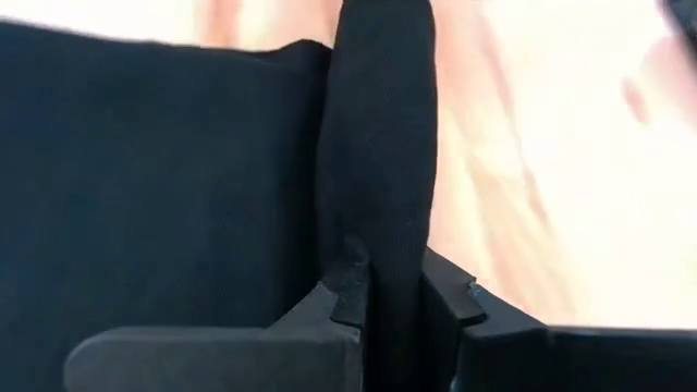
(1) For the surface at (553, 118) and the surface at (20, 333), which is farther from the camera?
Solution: the surface at (553, 118)
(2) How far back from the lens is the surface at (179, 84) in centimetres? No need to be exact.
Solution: 12 cm
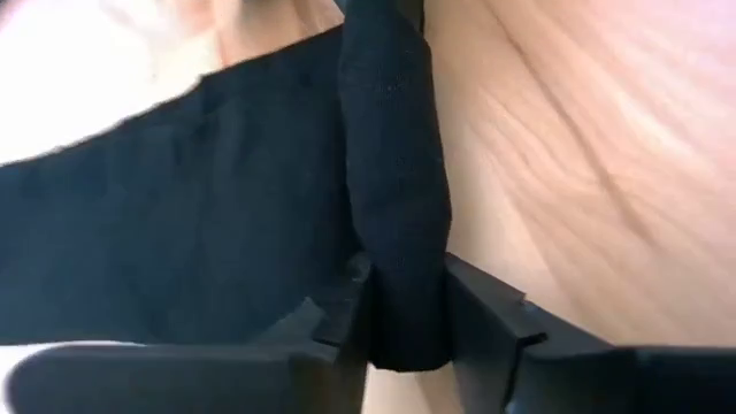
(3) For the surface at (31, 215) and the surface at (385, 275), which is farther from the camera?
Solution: the surface at (31, 215)
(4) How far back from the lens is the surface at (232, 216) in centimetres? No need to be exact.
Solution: 15 cm
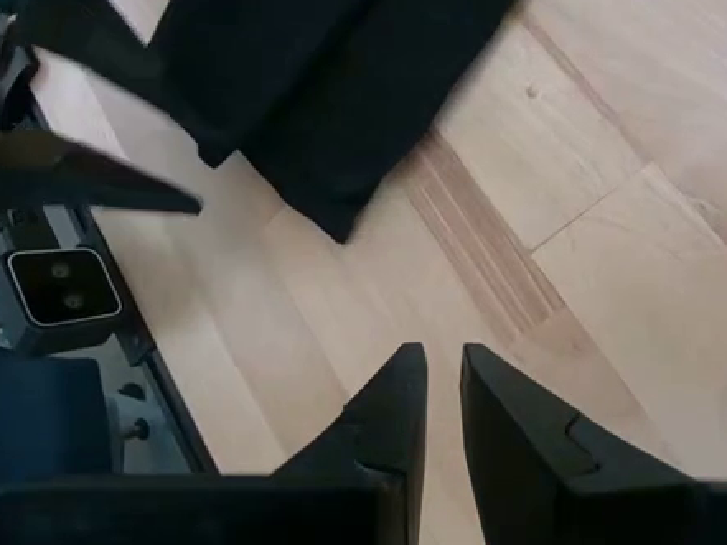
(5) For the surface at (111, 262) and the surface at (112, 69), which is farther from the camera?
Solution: the surface at (111, 262)
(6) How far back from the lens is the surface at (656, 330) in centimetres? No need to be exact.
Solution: 16 cm
